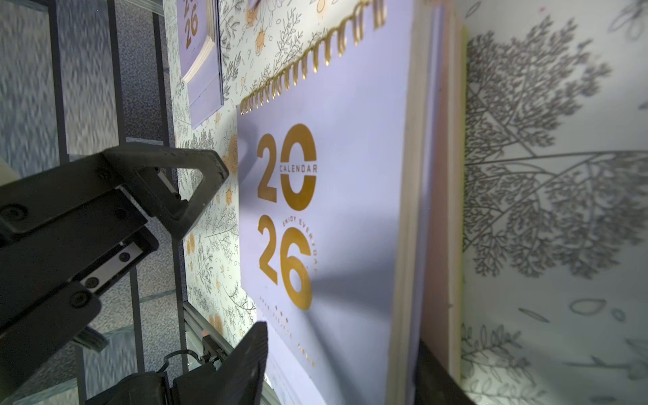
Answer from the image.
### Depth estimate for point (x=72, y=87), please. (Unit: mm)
roughly 488 millimeters

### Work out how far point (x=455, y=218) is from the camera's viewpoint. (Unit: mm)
roughly 96 millimeters

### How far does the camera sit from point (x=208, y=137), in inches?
roughly 13.9 inches

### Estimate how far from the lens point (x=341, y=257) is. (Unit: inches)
roughly 3.6 inches

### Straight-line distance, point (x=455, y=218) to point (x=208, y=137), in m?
roughly 0.367 meters

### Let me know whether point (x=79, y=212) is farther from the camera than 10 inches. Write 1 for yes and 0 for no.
0

